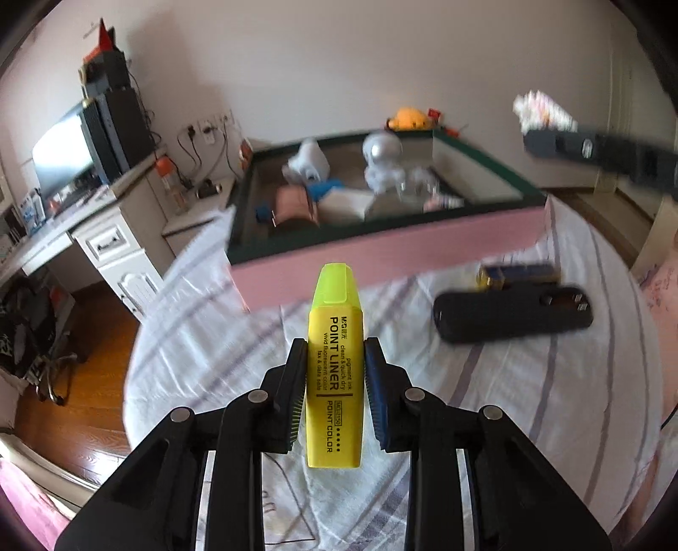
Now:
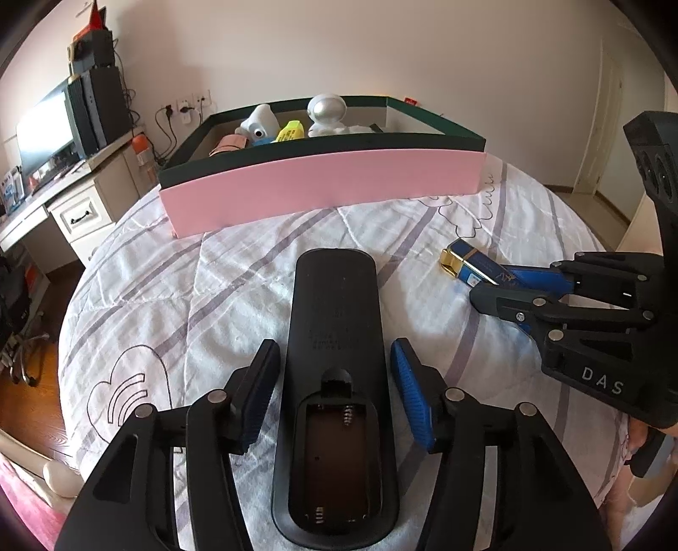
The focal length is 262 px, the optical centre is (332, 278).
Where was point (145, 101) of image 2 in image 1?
[165, 122]
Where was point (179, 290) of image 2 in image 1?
hidden
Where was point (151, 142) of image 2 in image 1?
[175, 164]
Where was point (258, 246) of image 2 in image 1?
hidden
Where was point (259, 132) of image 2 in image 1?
[311, 177]
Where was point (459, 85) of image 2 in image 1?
[480, 92]
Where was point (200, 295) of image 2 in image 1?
hidden
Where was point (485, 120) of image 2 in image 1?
[507, 125]
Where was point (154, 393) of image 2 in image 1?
[276, 493]
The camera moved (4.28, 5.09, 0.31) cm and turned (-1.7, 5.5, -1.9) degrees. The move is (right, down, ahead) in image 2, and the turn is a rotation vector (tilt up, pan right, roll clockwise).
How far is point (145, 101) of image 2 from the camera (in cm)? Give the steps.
Same point in image 1: (165, 122)
Lens distortion: too large to triangulate
Depth by eye ≈ 76.8 cm
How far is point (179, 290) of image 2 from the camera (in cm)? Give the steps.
Same point in image 1: hidden, so can't triangulate
Depth by eye ≈ 13.9 cm
